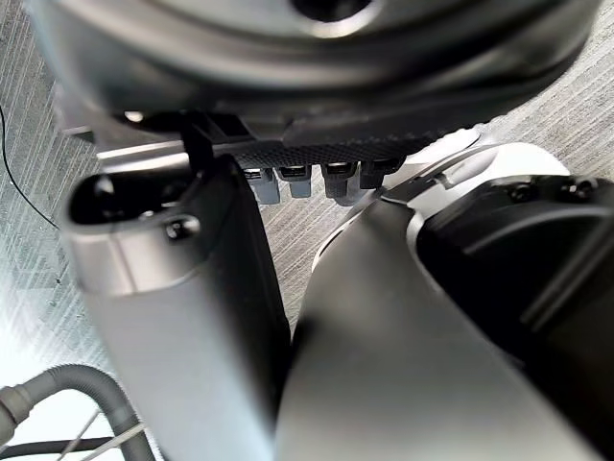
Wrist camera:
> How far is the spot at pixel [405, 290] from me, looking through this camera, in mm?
Around 68 millimetres.
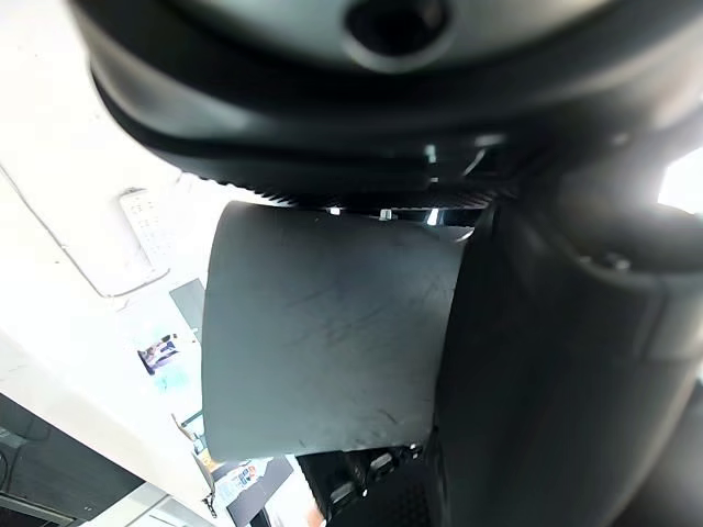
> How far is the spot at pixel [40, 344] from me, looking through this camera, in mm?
Around 294 millimetres.
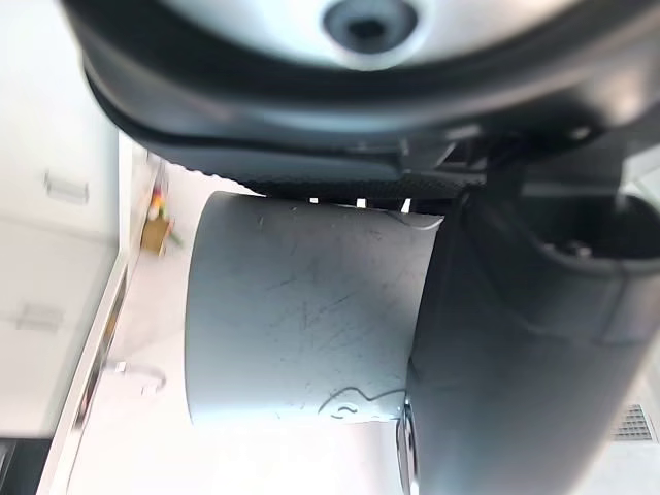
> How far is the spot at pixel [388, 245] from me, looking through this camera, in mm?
Around 79 millimetres.
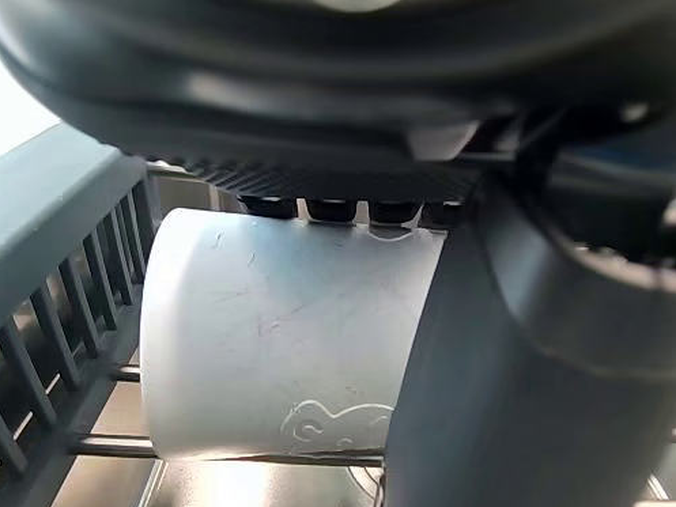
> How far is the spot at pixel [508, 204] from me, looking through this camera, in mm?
Around 55 millimetres.
